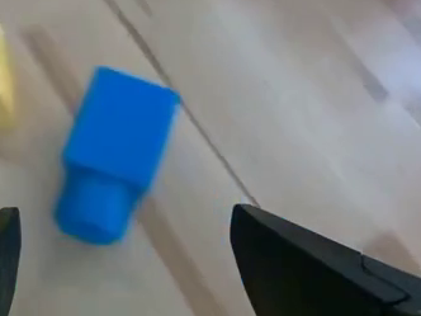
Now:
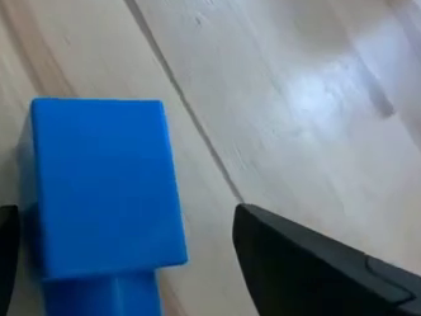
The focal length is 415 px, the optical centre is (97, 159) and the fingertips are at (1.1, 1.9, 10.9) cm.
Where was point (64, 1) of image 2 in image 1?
[91, 54]
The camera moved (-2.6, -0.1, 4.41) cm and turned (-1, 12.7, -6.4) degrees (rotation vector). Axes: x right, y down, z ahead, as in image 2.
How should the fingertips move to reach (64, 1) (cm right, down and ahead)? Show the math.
Same point in image 1: (91, 54)
Lens distortion: small
Without the rotation = (91, 54) rotated by (1, -12.7, 6.4) degrees = (10, 38)
Shift in x = 10 - 64 = -54 px
Pixels from centre = 10 - 97 = -87 px
Depth = (focal length × move right - pixels from centre × move ahead) / shift = (415 × (-2.6) - (-87) × 4.41) / (-54) = (-1079 - (-383.67)) / (-54) = -695.33 / (-54) = 12.9 cm
Right of the camera = (x - centre x) × depth / focal length = (64 - 97) × 12.9 / 415 = -1.0 cm
Down from the camera = (y - centre y) × depth / focal length = (1 - 159) × 12.9 / 415 = -4.9 cm
From the fingertips = (right, down, depth) - fingertips = (-1.0, -4.9, 12.9) - (1.1, 1.9, 10.9) = (-2.1, -6.8, 2.0) cm
Between the fingers? no
